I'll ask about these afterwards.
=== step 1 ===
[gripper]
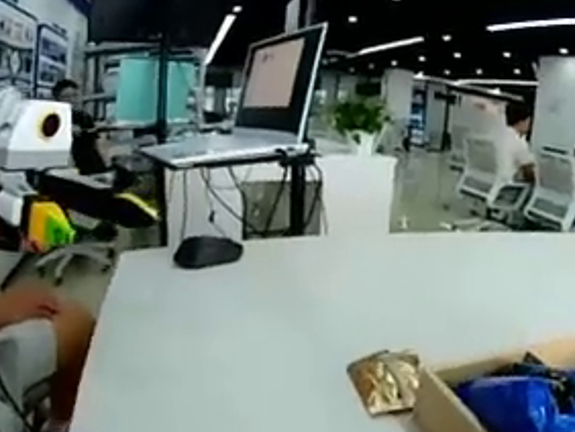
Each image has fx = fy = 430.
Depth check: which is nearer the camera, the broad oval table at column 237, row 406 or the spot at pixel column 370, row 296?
the broad oval table at column 237, row 406
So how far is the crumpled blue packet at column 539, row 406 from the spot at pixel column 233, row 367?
251 mm
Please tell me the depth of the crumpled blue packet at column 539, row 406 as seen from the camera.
176 mm
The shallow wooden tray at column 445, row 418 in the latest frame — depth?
237 mm
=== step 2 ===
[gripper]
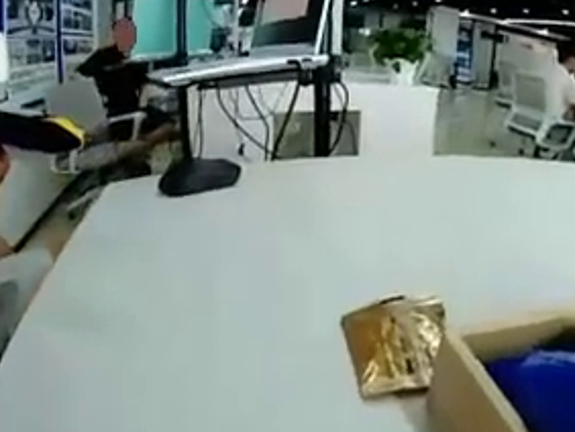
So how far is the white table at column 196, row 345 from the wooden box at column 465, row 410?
157 mm
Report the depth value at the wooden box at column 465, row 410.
147 mm
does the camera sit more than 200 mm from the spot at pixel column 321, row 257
yes
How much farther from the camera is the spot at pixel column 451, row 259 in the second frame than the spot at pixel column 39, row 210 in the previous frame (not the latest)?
46 mm
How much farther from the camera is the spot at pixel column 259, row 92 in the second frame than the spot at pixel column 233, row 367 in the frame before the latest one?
1308 mm
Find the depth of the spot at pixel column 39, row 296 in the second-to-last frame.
941 mm
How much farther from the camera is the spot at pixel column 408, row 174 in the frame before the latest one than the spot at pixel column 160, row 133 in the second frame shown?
1995 mm
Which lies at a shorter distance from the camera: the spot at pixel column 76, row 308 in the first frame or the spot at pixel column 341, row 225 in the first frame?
the spot at pixel column 76, row 308 in the first frame
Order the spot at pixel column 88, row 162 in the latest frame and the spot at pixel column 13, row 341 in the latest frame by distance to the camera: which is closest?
the spot at pixel column 13, row 341 in the latest frame
